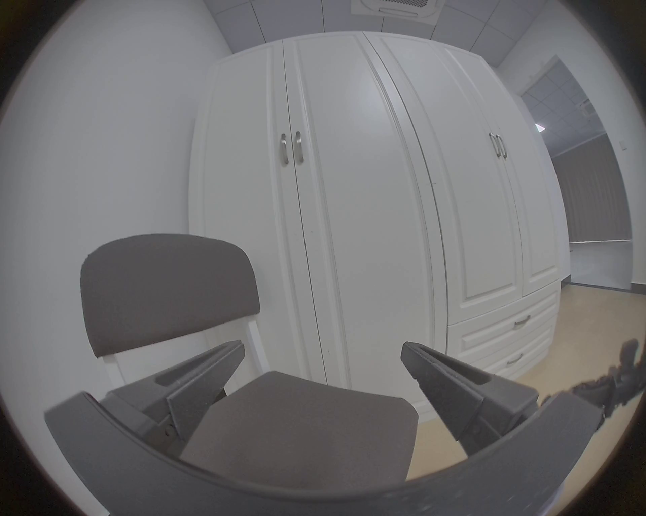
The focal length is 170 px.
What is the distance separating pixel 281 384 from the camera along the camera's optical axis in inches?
13.35

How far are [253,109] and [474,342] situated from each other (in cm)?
112.8

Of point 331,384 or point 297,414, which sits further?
point 331,384

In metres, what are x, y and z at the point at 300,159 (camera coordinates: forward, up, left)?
(0.469, 0.292, 0.063)

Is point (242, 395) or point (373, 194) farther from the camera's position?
point (373, 194)

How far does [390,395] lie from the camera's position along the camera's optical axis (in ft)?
1.541

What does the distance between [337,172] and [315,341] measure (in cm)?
49.4

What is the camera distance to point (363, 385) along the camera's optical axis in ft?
1.561

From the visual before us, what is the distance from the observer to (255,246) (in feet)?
1.605

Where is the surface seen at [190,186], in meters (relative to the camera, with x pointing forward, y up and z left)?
(0.507, 0.257, 0.471)

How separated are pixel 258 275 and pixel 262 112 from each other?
0.559m

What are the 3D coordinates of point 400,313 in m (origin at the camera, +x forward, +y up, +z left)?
(0.463, -0.159, -0.224)

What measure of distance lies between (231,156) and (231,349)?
2.019 feet

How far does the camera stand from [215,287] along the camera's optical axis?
0.346 metres

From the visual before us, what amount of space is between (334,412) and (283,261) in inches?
14.91

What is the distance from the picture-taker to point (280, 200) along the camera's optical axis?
0.481 metres

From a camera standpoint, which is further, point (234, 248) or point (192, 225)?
point (192, 225)

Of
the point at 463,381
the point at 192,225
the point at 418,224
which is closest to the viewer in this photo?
the point at 463,381

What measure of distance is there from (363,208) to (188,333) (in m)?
0.510

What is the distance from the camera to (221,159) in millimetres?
493

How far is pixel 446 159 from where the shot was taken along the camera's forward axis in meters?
0.441

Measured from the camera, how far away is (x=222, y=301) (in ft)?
1.150

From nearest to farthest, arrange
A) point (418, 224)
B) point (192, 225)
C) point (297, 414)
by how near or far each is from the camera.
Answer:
point (297, 414) < point (418, 224) < point (192, 225)
